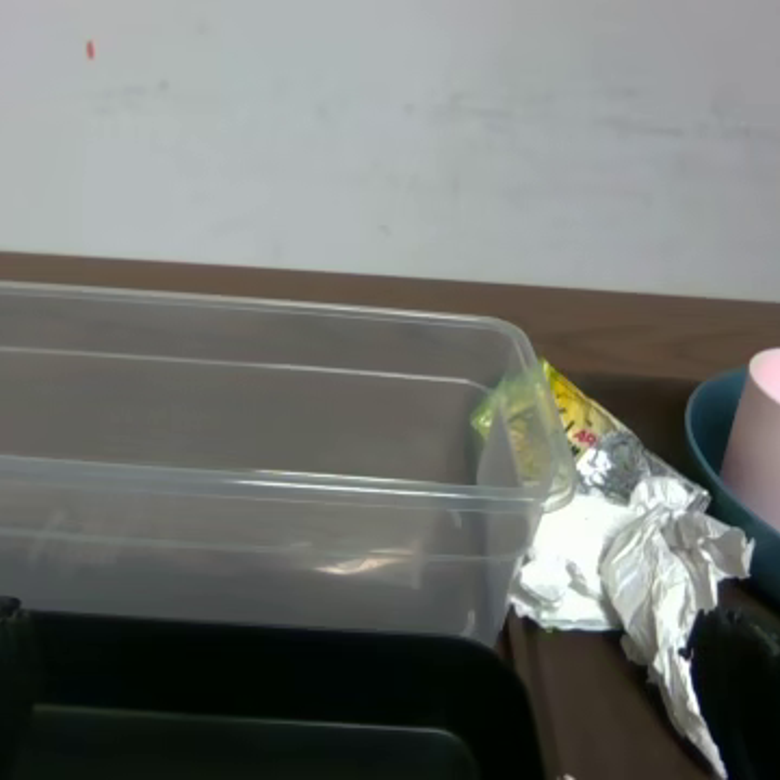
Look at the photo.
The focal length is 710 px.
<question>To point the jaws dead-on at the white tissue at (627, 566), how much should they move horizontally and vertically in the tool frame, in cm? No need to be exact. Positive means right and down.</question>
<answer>(10, 11)</answer>
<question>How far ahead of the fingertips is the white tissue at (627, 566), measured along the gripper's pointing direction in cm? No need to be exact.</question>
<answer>15</answer>
